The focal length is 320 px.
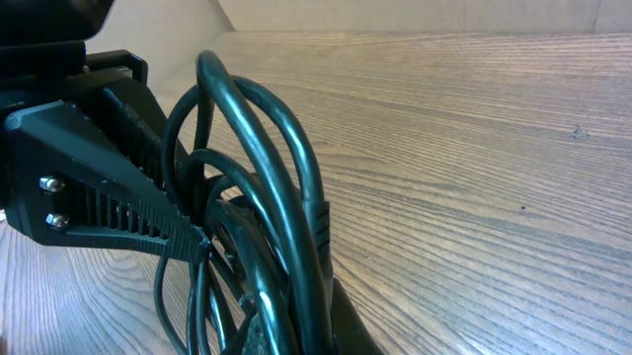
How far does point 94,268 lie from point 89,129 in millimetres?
455

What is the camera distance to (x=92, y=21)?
12.0 cm

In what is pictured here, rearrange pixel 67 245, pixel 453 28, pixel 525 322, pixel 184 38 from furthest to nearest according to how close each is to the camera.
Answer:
pixel 184 38
pixel 453 28
pixel 525 322
pixel 67 245

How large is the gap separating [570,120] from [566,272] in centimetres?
15.9

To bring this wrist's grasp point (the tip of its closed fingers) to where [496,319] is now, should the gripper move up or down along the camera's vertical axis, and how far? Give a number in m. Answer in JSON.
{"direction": "down", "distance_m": 0.070}

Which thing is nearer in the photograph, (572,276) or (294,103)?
(572,276)

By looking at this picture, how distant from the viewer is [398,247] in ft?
0.98

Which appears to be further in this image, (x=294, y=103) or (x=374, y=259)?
(x=294, y=103)

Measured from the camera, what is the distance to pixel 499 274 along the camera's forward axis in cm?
24.9

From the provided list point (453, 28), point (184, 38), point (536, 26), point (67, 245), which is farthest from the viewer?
point (184, 38)

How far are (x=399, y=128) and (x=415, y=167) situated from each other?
0.07 metres

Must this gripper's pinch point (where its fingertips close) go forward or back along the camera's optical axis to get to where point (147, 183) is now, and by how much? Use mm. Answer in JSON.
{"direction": "forward", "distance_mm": 29}

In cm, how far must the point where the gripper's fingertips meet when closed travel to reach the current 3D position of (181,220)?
6.3

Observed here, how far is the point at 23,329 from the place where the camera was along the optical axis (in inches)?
17.71

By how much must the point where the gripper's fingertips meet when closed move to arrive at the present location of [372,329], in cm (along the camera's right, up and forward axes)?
(4.9, -9.1, 16.7)

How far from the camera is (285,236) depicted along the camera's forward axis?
6.9 centimetres

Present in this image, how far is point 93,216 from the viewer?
0.14 m

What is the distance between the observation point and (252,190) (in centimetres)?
8.6

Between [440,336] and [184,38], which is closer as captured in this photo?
[440,336]

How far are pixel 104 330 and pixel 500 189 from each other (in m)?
0.47

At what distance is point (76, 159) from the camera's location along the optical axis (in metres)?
0.11

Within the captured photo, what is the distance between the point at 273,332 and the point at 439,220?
0.27 metres

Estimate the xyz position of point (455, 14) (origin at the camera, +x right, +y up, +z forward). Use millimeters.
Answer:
(205, 233, 458)

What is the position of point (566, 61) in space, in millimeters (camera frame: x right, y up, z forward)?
(282, 128, 354)

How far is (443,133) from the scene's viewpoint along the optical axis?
0.36 m

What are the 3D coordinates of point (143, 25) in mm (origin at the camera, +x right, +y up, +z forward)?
(-443, 395, 830)

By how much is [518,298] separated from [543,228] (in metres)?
0.06
